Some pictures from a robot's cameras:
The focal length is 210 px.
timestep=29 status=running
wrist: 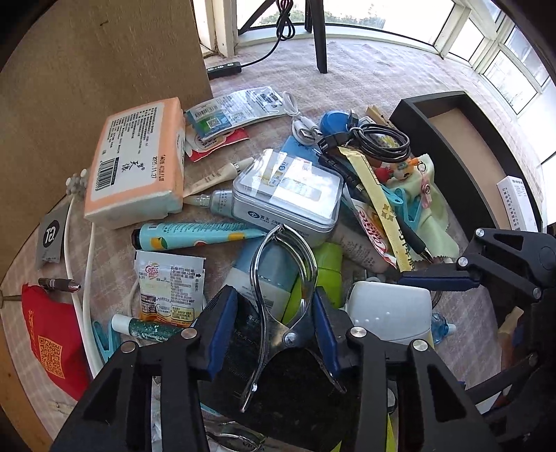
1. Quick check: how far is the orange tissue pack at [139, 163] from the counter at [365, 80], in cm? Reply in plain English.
From the orange tissue pack at [139, 163] to the counter at [365, 80] it is 33.1 centimeters.
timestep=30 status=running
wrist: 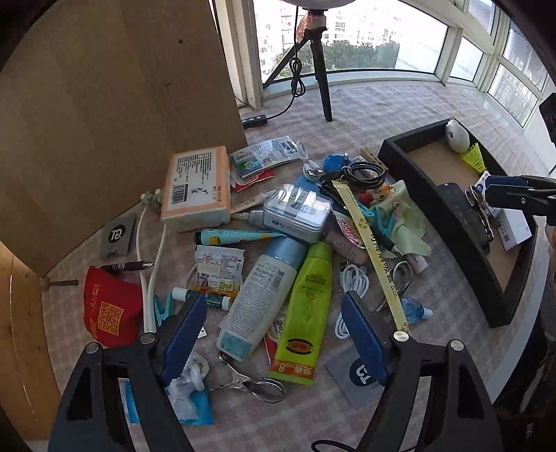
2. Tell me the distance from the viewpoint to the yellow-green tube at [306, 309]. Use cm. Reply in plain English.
The yellow-green tube at [306, 309] lies at roughly 20.5 centimeters from the camera.
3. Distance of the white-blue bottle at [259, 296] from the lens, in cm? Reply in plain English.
In this image, the depth of the white-blue bottle at [259, 296] is roughly 21.6 centimeters.
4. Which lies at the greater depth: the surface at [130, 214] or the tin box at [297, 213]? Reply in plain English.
Of the surface at [130, 214] and the tin box at [297, 213], the more remote from the camera is the surface at [130, 214].
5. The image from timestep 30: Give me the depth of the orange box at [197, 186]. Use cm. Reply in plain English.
The range from the camera to the orange box at [197, 186] is 25.4 centimeters.
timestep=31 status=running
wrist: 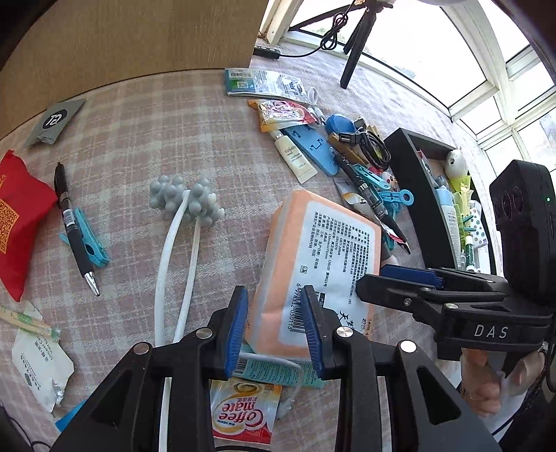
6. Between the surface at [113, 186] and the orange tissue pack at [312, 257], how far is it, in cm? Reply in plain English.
The 3D distance between the orange tissue pack at [312, 257] and the surface at [113, 186] comes to 16.9 centimeters.
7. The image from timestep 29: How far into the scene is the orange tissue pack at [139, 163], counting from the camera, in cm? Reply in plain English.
Along the camera's viewing axis, the orange tissue pack at [139, 163] is 12.8 centimeters out.
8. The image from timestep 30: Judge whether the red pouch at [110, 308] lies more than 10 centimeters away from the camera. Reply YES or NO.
YES.
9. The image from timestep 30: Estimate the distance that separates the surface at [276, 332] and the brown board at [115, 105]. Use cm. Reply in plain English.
Taking depth into account, the surface at [276, 332] and the brown board at [115, 105] are 32.2 centimeters apart.
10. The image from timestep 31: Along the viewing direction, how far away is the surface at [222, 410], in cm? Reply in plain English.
Relative to the camera, the surface at [222, 410] sits at a depth of 12.5 centimeters.
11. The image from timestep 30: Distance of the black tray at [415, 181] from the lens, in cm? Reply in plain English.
The camera is separated from the black tray at [415, 181] by 26.0 centimeters.
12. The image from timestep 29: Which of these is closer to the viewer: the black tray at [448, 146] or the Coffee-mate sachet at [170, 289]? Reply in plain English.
Depth-wise, of the black tray at [448, 146] and the Coffee-mate sachet at [170, 289], the nearer is the Coffee-mate sachet.
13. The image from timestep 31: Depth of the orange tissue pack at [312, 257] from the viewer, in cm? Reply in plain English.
The orange tissue pack at [312, 257] appears at a camera distance of 14.3 centimeters.
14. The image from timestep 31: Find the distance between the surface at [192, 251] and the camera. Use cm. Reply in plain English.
From where the picture was taken, the surface at [192, 251] is about 14.9 centimeters away.
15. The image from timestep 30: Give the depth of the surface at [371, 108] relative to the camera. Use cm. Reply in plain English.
The photo places the surface at [371, 108] at a depth of 39.7 centimeters.
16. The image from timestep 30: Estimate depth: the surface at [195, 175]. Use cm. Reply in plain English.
The surface at [195, 175] is at a depth of 26.0 centimeters.
